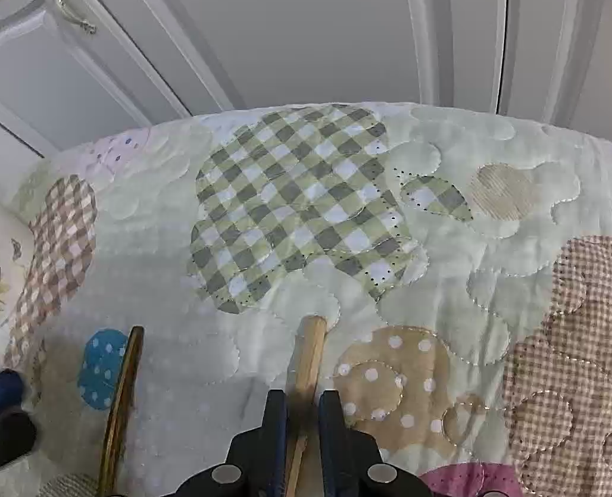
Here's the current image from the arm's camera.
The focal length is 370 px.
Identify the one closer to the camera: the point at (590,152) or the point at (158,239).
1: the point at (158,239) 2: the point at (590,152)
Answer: 2: the point at (590,152)
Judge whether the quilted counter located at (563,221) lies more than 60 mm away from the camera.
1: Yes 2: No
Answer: 1: Yes
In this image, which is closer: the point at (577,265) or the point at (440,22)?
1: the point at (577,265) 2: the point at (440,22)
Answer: 1: the point at (577,265)
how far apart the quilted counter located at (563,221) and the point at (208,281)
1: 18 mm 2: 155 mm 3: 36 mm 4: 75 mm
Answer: 2: 155 mm
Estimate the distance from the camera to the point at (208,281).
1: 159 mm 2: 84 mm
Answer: 1: 159 mm
